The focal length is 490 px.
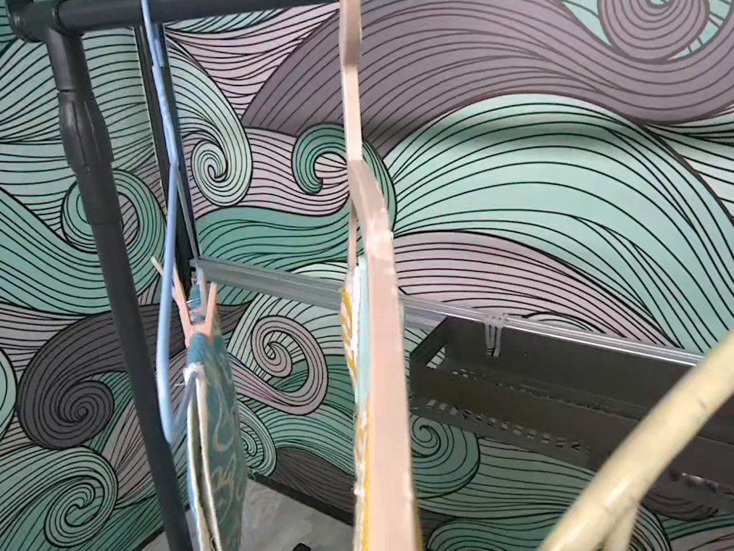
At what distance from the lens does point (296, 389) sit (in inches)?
32.17

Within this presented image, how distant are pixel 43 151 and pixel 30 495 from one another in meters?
0.439

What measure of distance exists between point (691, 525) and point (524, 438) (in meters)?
0.290

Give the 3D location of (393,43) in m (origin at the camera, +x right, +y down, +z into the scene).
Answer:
(0.033, -0.248, 0.585)

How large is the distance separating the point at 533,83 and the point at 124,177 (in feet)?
1.935

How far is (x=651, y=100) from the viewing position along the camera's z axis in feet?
1.545

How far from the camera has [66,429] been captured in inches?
28.29

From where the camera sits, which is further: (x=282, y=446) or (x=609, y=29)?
(x=282, y=446)

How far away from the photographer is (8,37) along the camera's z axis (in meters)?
0.603

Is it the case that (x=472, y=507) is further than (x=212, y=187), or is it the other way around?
(x=212, y=187)

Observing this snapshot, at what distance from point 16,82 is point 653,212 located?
2.416 ft

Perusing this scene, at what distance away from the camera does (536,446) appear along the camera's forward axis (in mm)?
457

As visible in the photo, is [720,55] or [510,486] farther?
[510,486]

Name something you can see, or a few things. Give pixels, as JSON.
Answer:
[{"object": "pink hanger", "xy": [386, 446]}]

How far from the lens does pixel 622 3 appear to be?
46.4cm

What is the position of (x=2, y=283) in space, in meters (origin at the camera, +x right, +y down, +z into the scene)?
(-0.452, 0.012, 0.624)

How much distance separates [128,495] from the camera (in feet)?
2.719

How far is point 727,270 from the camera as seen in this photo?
471 millimetres
